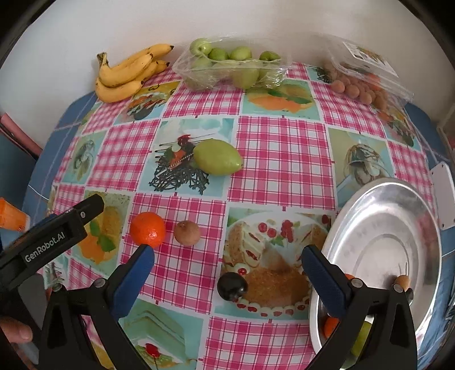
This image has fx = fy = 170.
(1) Please report the distance between the lens and the small dark round fruit located at (232, 286). [inches] Round it. Leave out the unit.
Solution: 6
(2) How wide does the small brown round fruit located at (187, 232) measure in inches? Round it. Leave out the unit.
Solution: 1
(3) Camera distance of the small brown round fruit located at (187, 232) in inches? Round it. Leave out the unit.
Solution: 6
